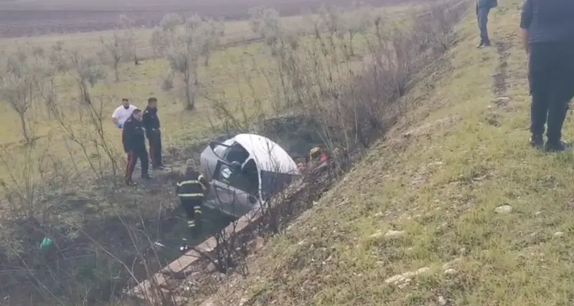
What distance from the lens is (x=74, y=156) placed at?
43.8 ft

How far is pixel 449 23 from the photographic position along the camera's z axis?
25734 millimetres

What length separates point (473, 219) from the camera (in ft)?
16.4

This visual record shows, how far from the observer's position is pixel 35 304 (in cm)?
905

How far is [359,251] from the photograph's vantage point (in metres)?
5.24

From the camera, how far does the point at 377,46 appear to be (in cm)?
1712

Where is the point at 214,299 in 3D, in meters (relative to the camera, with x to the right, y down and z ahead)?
(-0.73, 1.48, 6.40)

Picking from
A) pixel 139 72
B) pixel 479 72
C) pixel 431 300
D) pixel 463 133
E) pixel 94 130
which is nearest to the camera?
pixel 431 300

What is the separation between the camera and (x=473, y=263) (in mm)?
4328

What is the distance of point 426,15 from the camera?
30656 millimetres

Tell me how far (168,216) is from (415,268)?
280 inches

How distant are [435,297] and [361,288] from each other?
661mm

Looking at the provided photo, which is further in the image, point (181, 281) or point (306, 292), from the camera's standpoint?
point (181, 281)

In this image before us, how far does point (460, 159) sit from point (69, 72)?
23.5 meters

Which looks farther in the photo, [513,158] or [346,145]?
[346,145]

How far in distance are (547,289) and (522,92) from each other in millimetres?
6150

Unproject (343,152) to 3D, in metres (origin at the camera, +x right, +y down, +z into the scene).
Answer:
(0.88, -0.01, 9.94)

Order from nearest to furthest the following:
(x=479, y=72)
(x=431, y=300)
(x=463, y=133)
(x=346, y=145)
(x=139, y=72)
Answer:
(x=431, y=300), (x=463, y=133), (x=346, y=145), (x=479, y=72), (x=139, y=72)

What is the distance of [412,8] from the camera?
143ft

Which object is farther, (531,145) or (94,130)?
(94,130)

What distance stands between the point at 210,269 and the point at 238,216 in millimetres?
2343

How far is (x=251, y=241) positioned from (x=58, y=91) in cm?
1679

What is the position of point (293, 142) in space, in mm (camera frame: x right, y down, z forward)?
(136, -240, 14188)
